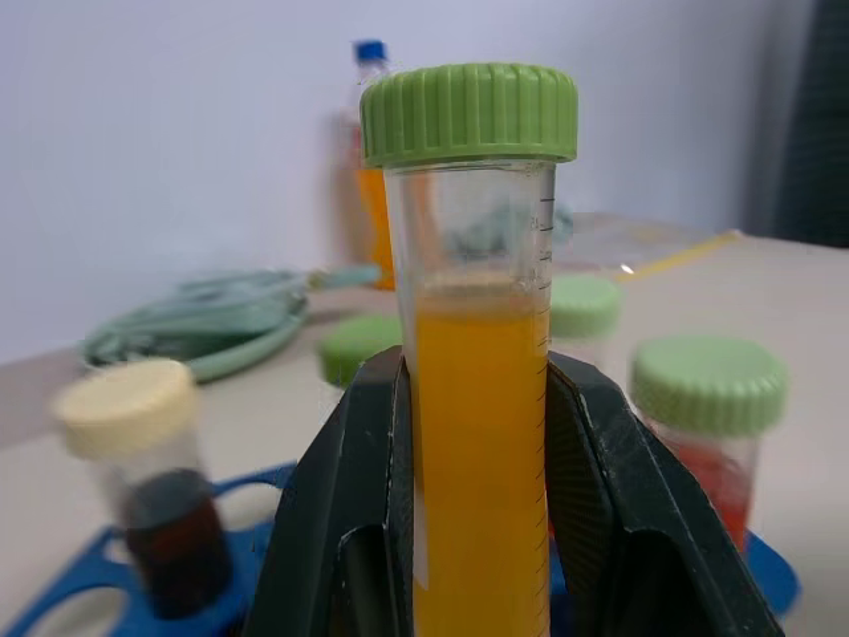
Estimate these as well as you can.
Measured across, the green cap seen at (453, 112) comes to one centimetre.
